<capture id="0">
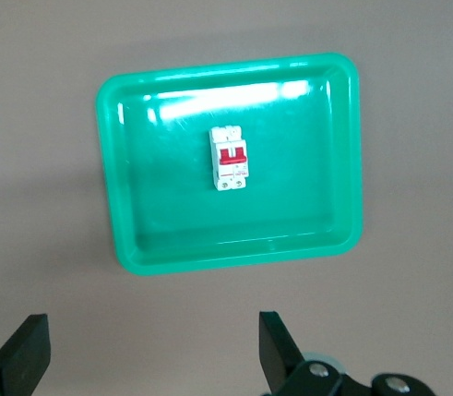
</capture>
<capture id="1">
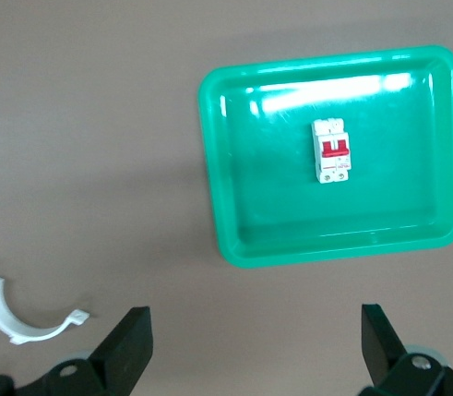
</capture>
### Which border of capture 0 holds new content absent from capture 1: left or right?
right

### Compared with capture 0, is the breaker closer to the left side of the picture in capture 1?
no

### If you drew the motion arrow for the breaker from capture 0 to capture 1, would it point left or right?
right

